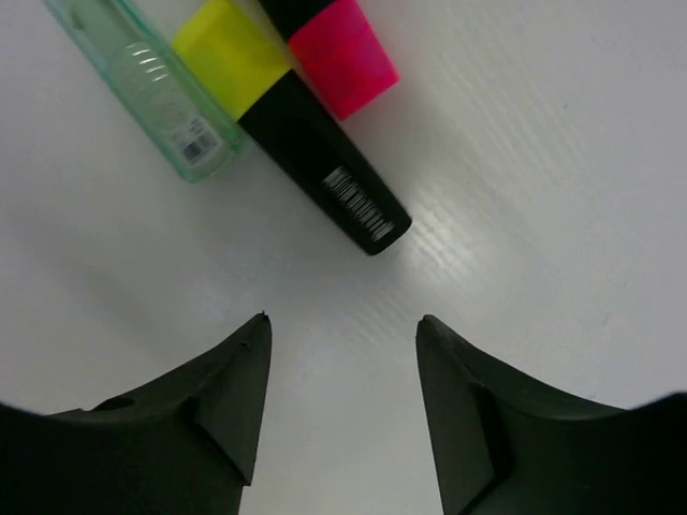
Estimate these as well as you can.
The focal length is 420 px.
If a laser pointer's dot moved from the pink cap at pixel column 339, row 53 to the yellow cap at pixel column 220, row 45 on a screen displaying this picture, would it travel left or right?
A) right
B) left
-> B) left
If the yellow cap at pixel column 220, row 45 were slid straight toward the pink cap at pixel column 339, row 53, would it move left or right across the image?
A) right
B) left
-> A) right
